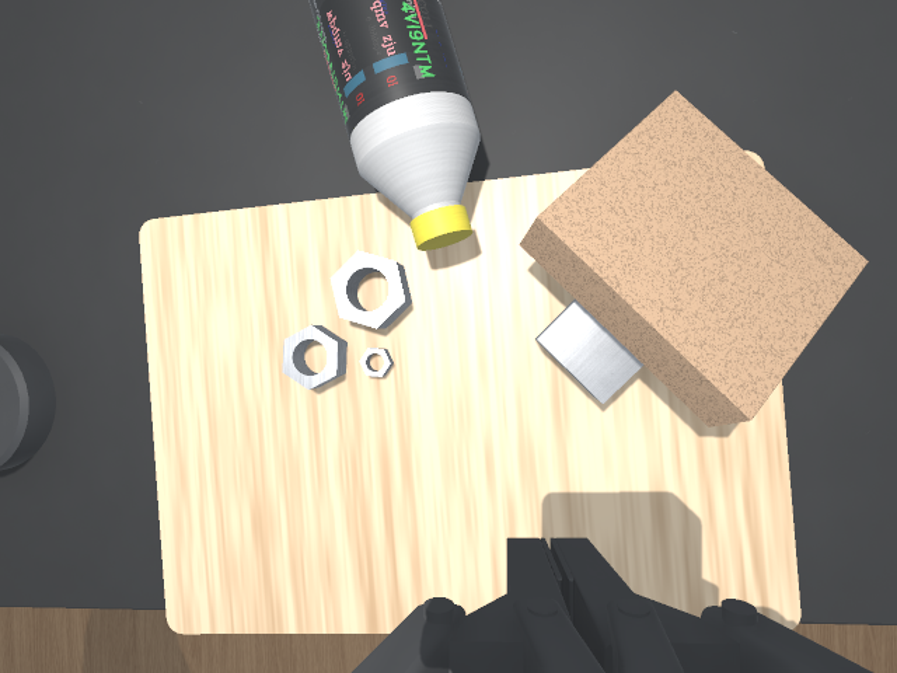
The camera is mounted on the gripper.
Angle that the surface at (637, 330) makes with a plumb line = 22 deg
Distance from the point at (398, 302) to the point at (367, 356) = 0.04 m
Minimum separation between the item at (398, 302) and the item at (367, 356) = 0.01 m
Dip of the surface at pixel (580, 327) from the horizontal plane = 0 deg
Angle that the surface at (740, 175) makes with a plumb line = 68 deg
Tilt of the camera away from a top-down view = 7 deg
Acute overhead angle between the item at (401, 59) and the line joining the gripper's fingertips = 74 deg
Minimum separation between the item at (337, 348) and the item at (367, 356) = 0.01 m
